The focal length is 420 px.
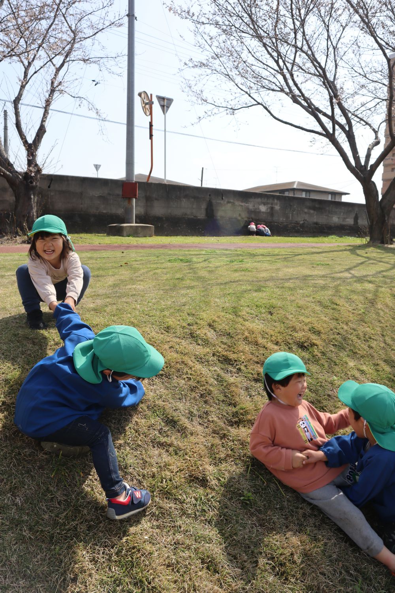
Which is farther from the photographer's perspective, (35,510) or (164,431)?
(164,431)

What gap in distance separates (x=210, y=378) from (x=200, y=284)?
2.00m

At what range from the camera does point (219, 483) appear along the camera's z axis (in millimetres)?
2438

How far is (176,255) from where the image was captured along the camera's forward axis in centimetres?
743

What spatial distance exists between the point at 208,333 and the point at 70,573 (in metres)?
2.09

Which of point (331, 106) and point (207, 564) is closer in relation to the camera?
point (207, 564)

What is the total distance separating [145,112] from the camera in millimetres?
13945

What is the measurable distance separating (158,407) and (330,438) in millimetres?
1202

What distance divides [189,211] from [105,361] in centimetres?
1298

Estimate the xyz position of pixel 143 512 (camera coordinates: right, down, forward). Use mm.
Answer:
(-275, 1106, 2176)

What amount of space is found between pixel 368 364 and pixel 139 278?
9.13 ft

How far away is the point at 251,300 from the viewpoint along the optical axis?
14.4 ft

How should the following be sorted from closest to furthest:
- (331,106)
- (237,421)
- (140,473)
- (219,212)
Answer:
1. (140,473)
2. (237,421)
3. (331,106)
4. (219,212)

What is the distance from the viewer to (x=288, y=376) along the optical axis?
2.48 meters

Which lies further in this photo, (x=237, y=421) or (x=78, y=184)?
(x=78, y=184)

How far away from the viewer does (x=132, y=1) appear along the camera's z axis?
12.8 meters

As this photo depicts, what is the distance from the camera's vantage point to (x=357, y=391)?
93.7 inches

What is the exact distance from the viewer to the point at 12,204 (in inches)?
445

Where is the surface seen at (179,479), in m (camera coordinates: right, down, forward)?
(-0.10, 1.03, 2.38)

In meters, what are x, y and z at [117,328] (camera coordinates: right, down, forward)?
(-0.42, 0.17, 2.22)

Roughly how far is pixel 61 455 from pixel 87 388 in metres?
0.42

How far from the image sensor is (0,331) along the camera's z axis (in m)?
3.29

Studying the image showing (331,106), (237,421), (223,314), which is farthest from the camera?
(331,106)
